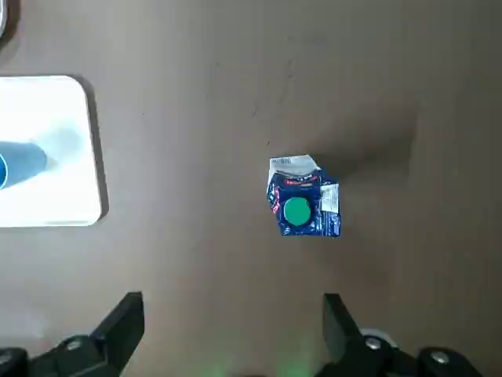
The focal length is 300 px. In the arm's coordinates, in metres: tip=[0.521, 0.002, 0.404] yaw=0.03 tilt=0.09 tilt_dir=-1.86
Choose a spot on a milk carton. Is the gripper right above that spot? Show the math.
Milk carton: pixel (303, 206)
Going straight down, the gripper lands at: (254, 174)
Error right in the picture ≈ 0.064 m
Error up in the picture ≈ -0.010 m
Picture right, in the arm's axes = (cos(yaw), sin(yaw)) = (cos(0.03), sin(0.03)) = (1.000, 0.030)
Picture up, in the arm's axes = (-sin(yaw), cos(yaw)) = (-0.030, 1.000)
Move = error right × picture right + error up × picture up = 0.064 × (1.000, 0.030) + (-0.010) × (-0.030, 1.000) = (0.064, -0.008) m
New position = tip + move = (0.521, 0.002) + (0.064, -0.008) = (0.585, -0.006) m
Length of the move = √(0.064² + (-0.008)²) = 0.064 m
Lined up (within 0.02 m)? 0.064 ≥ 0.02, so no
